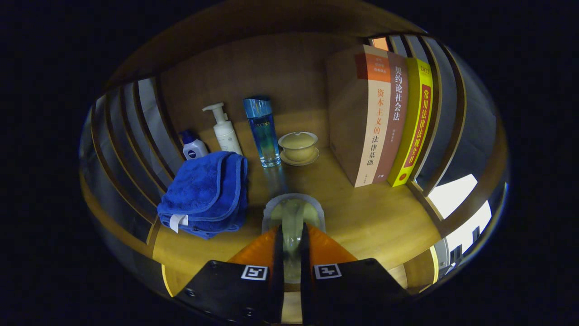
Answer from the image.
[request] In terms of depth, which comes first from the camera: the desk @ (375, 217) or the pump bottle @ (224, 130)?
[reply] The desk is in front.
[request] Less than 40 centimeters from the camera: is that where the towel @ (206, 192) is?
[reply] Yes.
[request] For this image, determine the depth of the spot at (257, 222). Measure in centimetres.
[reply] Somewhere near 22.9 centimeters.
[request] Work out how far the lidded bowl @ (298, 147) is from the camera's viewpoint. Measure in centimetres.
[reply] Its depth is about 30.5 centimeters.
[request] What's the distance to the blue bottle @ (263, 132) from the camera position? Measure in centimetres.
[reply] I'd estimate 30.5 centimeters.
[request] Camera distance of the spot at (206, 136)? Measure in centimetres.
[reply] Estimated at 35.0 centimeters.
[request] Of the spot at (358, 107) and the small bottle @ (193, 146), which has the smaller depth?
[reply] That's the spot at (358, 107).
